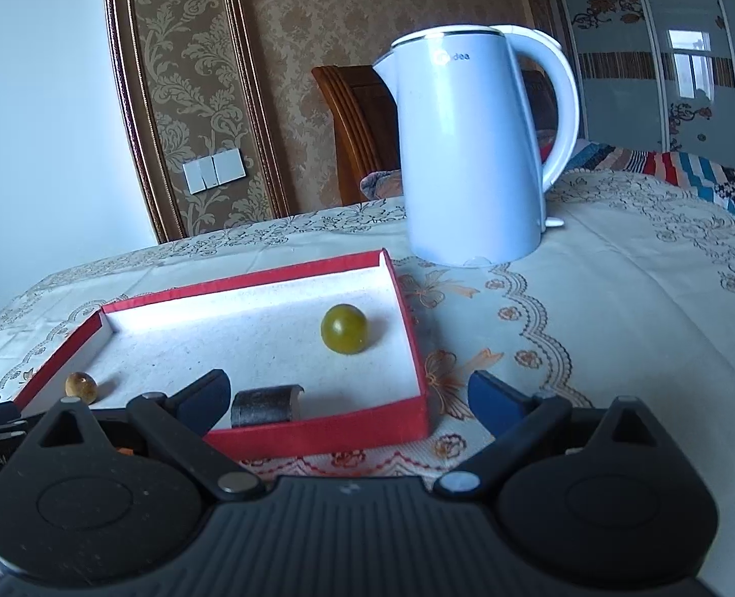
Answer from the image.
closer to viewer point <552, 51> vs point <80, 12> ... point <552, 51>
point <177, 266> depth (cm) ... 52
point <573, 6> observed depth (cm) ... 222
deeper object, point <151, 83> vs point <340, 431> ... point <151, 83>
Euclidean point <177, 266>–point <80, 12> (cm) ... 89
point <621, 66> depth (cm) ... 222
